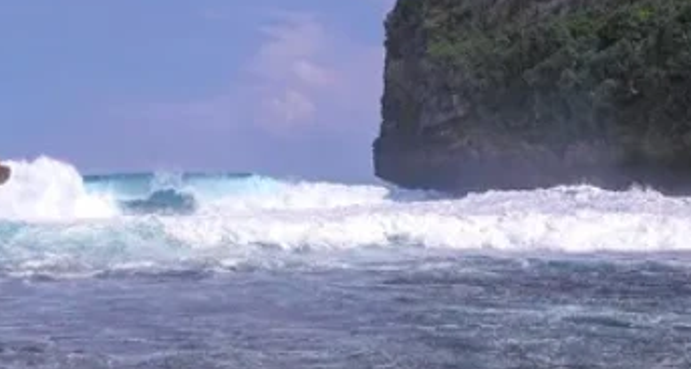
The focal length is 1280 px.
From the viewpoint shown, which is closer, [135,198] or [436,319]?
[436,319]

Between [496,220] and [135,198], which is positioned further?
[135,198]

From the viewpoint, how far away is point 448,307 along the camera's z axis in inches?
553

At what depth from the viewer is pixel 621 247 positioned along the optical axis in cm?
2239

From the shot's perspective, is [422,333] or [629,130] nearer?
[422,333]

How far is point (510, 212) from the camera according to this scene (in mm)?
25785

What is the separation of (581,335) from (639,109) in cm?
4048

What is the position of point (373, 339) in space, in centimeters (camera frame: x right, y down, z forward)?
(25, 141, 1161)

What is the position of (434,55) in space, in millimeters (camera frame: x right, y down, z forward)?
(4908, -7199, 73298)

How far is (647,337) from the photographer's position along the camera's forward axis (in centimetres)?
1170

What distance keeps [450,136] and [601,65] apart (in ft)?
62.7

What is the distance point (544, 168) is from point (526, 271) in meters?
43.2

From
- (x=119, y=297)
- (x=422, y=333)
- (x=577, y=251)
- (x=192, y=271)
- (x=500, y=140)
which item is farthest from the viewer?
(x=500, y=140)

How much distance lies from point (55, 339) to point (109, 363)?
1.62 metres

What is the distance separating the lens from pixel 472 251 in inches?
856

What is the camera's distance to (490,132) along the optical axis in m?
66.7

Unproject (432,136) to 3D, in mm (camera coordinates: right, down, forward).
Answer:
(4973, -2772, 75482)

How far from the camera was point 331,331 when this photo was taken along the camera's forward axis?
1222cm

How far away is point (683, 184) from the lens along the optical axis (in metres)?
46.4

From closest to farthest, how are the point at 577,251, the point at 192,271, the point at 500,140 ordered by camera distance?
the point at 192,271 < the point at 577,251 < the point at 500,140

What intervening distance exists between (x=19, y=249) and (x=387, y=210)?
7928mm

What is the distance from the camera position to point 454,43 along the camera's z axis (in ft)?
244

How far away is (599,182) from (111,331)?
43.8 metres
